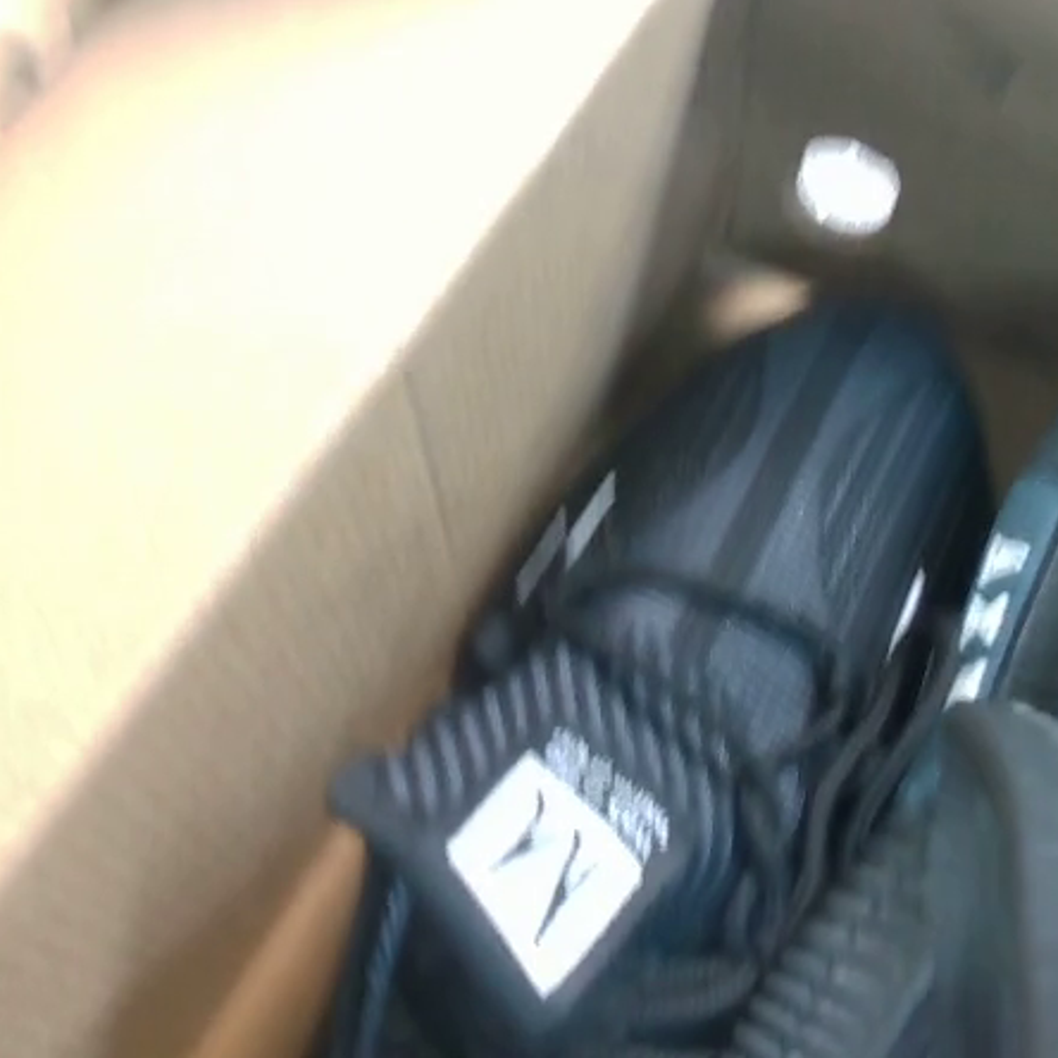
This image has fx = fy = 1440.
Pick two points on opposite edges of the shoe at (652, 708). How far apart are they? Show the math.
Physical size ≈ 8.3 cm
Edge pixels: (495, 604), (844, 836)
Size in pixels = √((844 - 495)² + (836 - 604)²) = 419 px
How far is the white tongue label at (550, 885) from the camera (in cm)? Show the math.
Physical size ≈ 2.6 cm
Edge pixels: (475, 810), (600, 935)
Size in pixels = √((600 - 475)² + (935 - 810)²) = 177 px
Depth = focal length × physical size / size in pixels = 1440 × 2.6 / 177 = 21.2 cm
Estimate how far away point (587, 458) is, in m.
0.324
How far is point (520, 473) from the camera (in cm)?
31.4
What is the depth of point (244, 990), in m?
0.307
